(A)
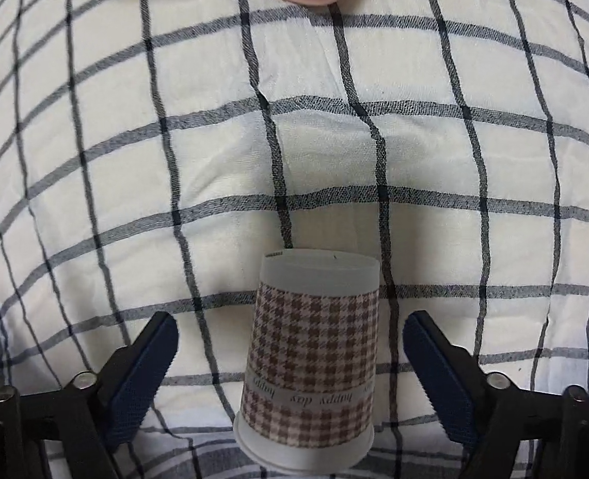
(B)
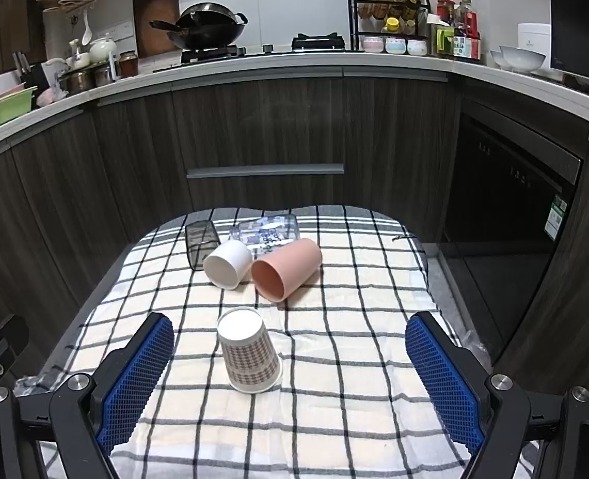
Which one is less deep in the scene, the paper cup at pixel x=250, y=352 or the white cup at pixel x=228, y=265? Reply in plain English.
I'd say the paper cup.
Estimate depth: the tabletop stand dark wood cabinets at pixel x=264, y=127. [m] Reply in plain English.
The tabletop stand dark wood cabinets at pixel x=264, y=127 sits about 1.026 meters away.
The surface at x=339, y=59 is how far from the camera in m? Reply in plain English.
That's 0.862 meters.
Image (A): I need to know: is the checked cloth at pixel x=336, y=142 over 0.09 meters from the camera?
yes
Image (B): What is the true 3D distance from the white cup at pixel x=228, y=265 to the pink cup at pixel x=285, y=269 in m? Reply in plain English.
About 0.094 meters.
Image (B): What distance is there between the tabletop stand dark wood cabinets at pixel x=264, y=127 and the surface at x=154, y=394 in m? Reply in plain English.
I get 0.897 meters.
